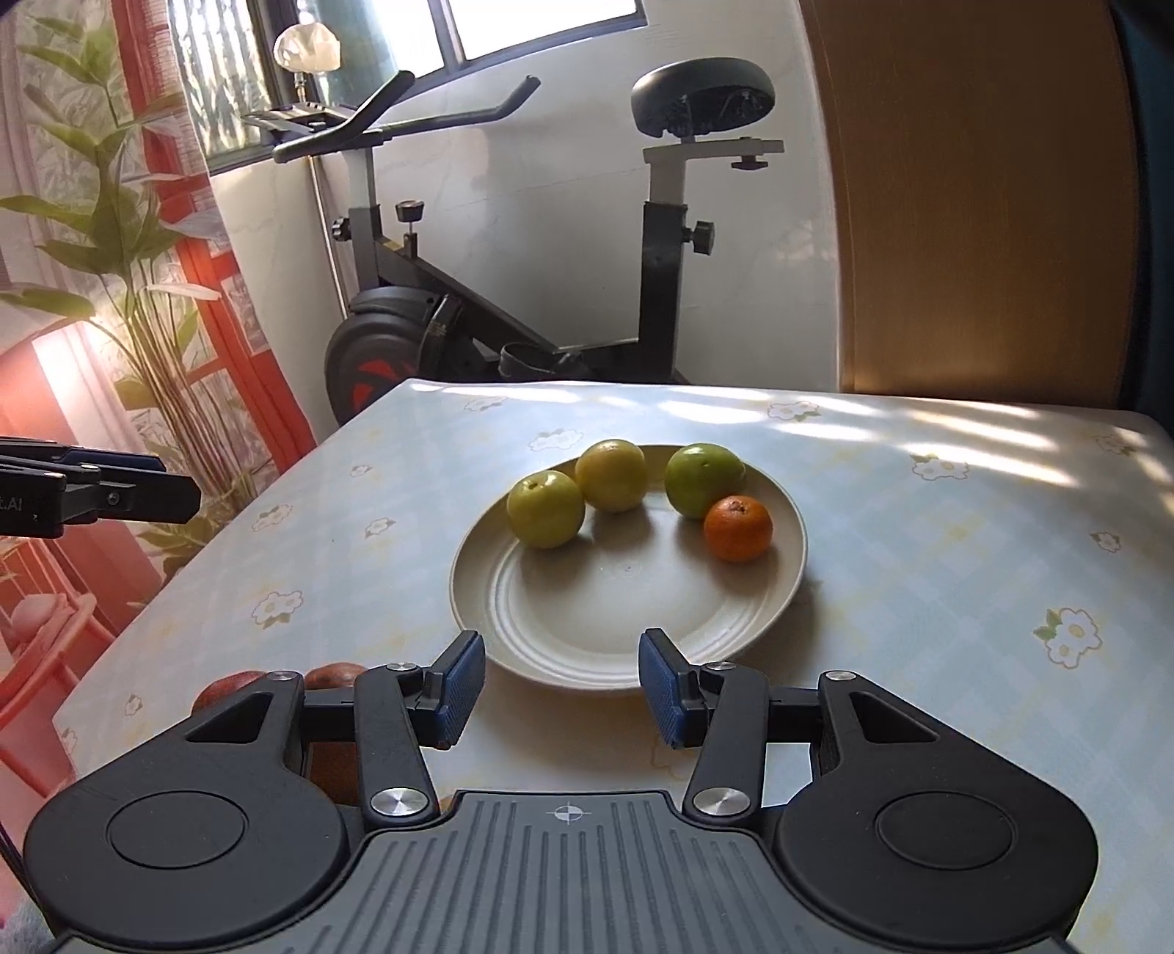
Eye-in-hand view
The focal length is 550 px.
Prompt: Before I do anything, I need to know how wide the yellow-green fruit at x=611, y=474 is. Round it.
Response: Maybe 0.04 metres.

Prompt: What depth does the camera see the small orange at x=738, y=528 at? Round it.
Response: Roughly 0.28 metres.

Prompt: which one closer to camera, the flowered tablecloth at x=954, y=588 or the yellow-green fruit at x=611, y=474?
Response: That's the flowered tablecloth.

